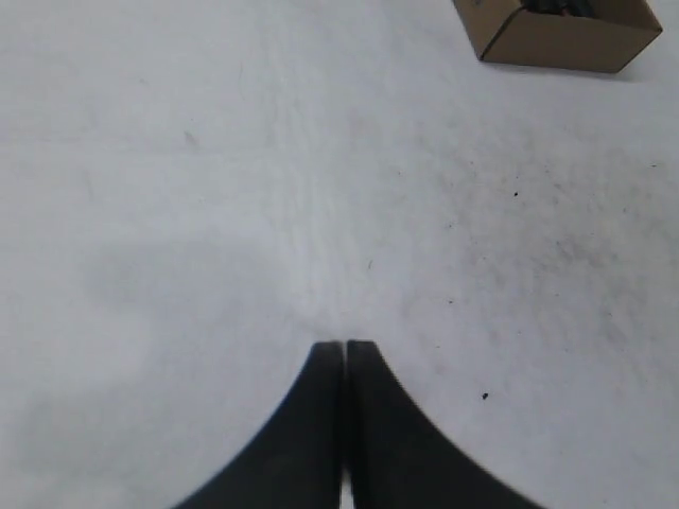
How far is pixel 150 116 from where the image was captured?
11.37 inches

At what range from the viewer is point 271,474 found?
68mm

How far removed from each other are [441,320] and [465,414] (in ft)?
0.16

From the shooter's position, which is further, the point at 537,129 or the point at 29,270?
the point at 537,129

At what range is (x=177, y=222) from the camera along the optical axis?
26.5cm

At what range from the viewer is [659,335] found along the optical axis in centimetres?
33.6

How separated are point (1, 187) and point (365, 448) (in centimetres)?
23.7

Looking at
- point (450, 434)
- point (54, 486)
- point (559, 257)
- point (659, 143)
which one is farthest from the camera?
point (659, 143)

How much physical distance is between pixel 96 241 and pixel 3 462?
9.7 cm

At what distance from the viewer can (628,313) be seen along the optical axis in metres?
0.34

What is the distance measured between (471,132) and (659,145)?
0.605 feet

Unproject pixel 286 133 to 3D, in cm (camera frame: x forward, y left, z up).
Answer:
(31.5, 3.2, 6.0)

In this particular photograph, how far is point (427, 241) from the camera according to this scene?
1.022 feet

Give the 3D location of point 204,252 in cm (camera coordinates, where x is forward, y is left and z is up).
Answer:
(26.2, 6.8, -1.1)

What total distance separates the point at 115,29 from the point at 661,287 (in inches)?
15.15

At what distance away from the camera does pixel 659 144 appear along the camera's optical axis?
1.436 ft

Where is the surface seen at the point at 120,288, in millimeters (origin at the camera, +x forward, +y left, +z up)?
(241, 100, -26)

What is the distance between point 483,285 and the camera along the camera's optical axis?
1.015 ft

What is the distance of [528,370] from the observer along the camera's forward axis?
11.50 inches

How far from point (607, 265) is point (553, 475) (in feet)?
0.49

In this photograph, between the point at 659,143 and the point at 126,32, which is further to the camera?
the point at 659,143

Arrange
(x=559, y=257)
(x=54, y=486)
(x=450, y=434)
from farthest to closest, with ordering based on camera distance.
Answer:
(x=559, y=257)
(x=450, y=434)
(x=54, y=486)
